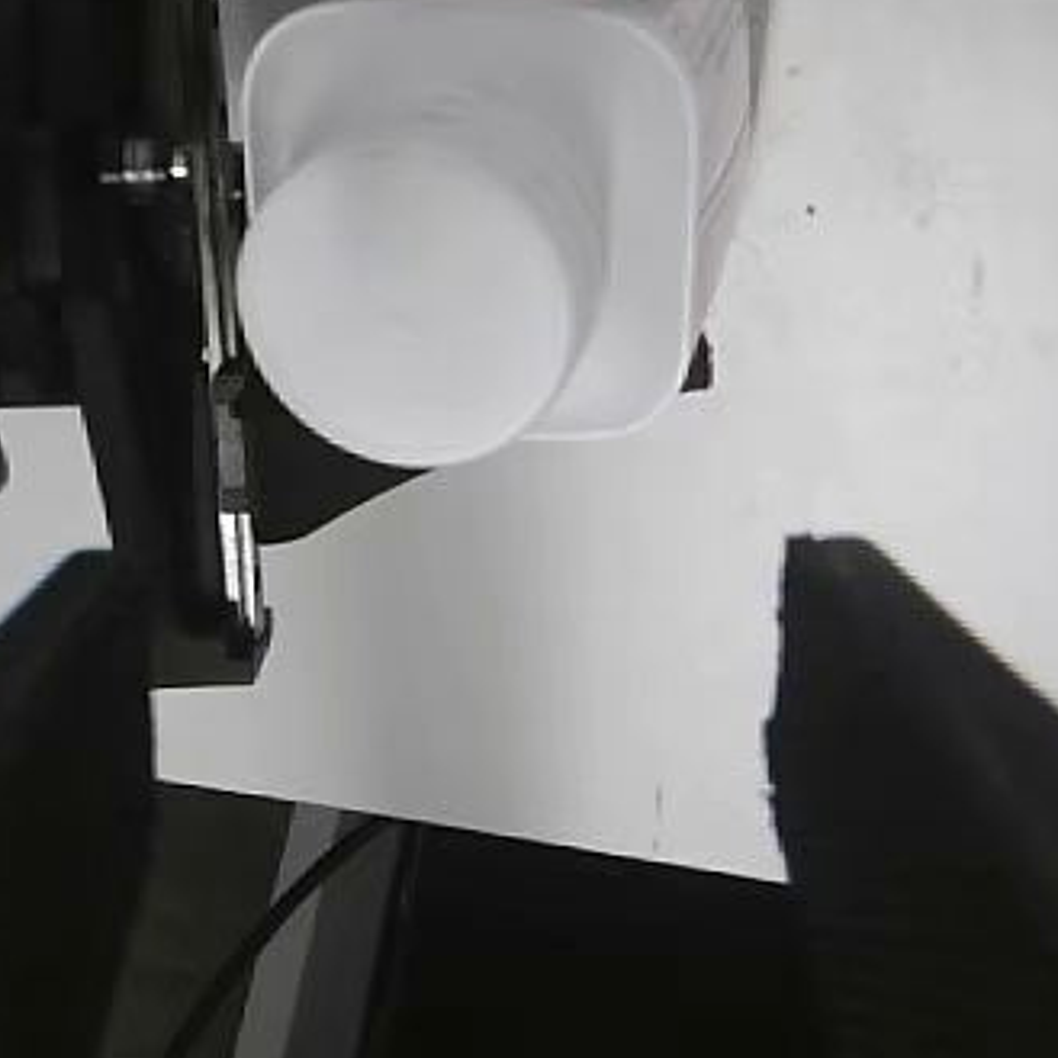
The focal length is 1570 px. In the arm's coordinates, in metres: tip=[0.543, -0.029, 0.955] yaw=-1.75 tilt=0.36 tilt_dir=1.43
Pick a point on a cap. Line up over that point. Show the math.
Cap: pixel (403, 300)
Going straight down, the gripper lands at: (683, 287)
Gap right in the picture ~ -0.025 m
Gap up in the picture ~ 0.007 m
Picture right, in the arm's axes = (cos(yaw), sin(yaw)) = (cos(-1.75), sin(-1.75)) = (-0.178, -0.984)
Picture up, in the arm's axes = (-sin(yaw), cos(yaw)) = (0.984, -0.178)
Move = gap right * picture right + gap up * picture up = -0.025 * (-0.178, -0.984) + 0.007 * (0.984, -0.178) = (0.011, 0.023) m
Goal = tip + move = (0.543, -0.029) + (0.011, 0.023) = (0.554, -0.006) m
Length of the move = sqrt(0.011**2 + 0.023**2) = 0.025 m
Lined up before moving (within 0.02 m)? 0.025 >= 0.02, so no
